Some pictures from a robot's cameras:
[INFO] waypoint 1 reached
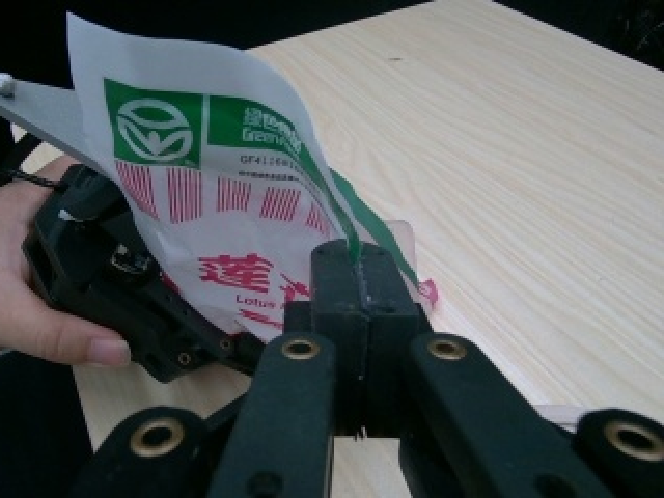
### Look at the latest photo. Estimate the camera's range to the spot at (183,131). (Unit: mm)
119mm.

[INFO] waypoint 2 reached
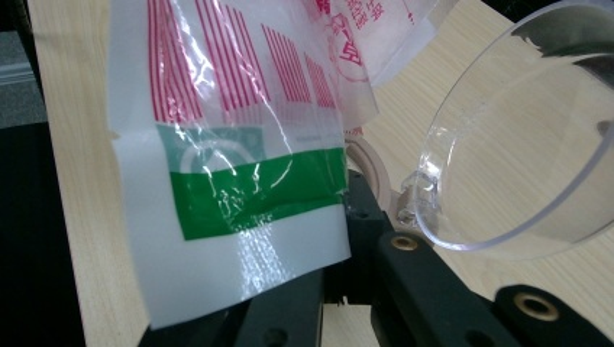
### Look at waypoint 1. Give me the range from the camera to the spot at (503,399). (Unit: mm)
62mm.

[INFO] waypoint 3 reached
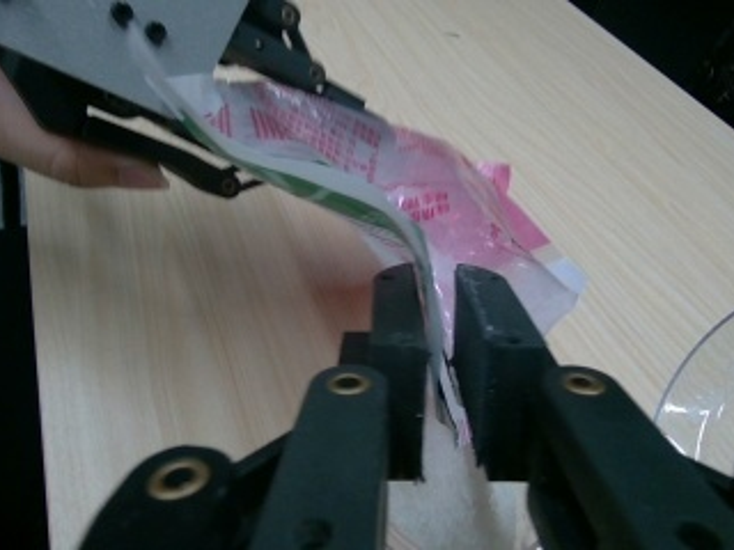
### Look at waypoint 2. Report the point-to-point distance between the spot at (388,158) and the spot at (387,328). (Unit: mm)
222mm.

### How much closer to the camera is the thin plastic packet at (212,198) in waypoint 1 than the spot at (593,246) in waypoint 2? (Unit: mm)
134mm.

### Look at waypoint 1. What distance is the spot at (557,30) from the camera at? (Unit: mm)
554mm.

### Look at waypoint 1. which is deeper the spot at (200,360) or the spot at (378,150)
The spot at (378,150).

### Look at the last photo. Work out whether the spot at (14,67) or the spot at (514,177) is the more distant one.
The spot at (514,177).

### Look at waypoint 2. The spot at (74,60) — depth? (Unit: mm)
305mm.

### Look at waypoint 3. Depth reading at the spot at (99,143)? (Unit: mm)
174mm.

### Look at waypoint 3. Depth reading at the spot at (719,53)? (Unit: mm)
1546mm.

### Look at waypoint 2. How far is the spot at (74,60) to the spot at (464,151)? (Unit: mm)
355mm.

